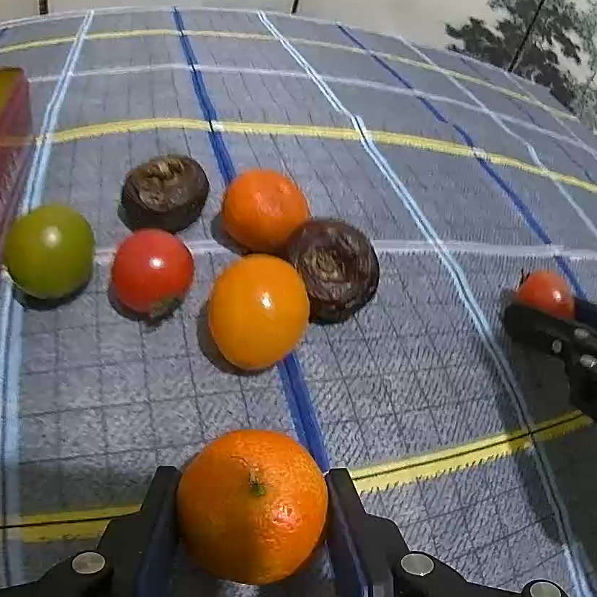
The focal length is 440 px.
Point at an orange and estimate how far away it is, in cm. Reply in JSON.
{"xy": [254, 495], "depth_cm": 9.6}
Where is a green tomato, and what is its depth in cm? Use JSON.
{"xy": [50, 245], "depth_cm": 14.0}
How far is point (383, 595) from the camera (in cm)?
6.9
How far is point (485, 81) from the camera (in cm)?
44.1
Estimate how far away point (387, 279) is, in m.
0.196
